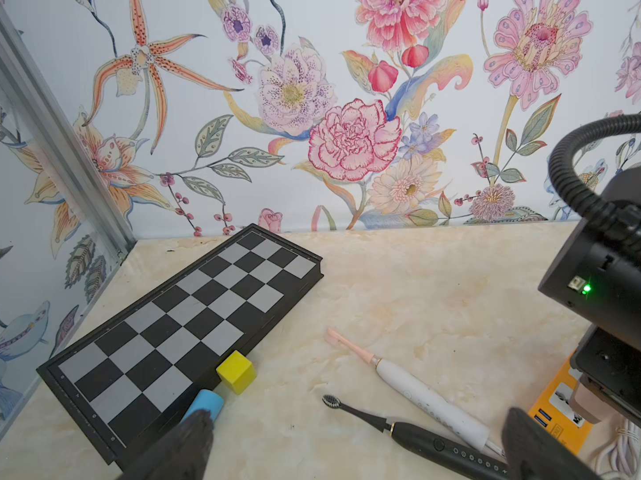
Relative to my gripper, is the chessboard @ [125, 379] on the left or the right?
left
What's the forward offset of the white electric toothbrush @ [447, 413] from the fingertips along the tool axis, in centimetres?
around 15.4 centimeters
What advance is still needed to bring the fingertips level with the black toothbrush @ [444, 451], in centimetres?
around 11.8 centimeters
How far is the chessboard in front of your fingers, counting only the direction they point, in centimetres?
around 16.9 centimeters
